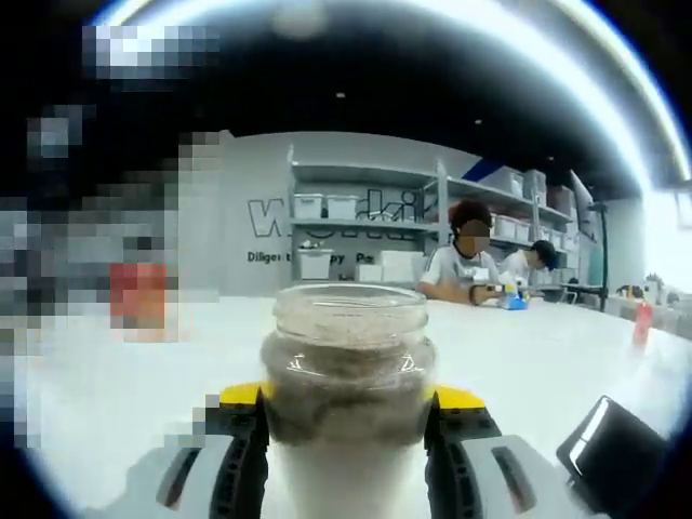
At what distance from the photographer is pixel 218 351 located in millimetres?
376

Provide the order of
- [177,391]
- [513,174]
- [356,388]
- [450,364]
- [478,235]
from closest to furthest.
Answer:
1. [356,388]
2. [177,391]
3. [450,364]
4. [478,235]
5. [513,174]

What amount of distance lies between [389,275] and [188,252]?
2283 mm

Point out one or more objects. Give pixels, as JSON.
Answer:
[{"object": "small red bottle", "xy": [642, 322]}]

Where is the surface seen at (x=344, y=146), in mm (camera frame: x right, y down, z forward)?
(-34, -1620, 2456)

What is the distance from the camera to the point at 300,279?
208.8 centimetres

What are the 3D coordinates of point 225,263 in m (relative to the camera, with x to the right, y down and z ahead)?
(-1.454, -0.194, 2.466)

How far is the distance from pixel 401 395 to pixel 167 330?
603mm

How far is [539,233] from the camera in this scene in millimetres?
2070

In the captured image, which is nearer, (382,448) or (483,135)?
(382,448)

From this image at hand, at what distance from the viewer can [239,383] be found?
11.14 inches

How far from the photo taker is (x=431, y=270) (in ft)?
3.788

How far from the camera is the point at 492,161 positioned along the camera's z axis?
8.535ft

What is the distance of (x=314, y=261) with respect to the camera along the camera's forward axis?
6.608 ft

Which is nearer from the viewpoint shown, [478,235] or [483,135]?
[478,235]

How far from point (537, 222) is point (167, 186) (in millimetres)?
5318

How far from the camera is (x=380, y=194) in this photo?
2535 millimetres

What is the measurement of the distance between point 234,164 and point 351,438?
3053 millimetres
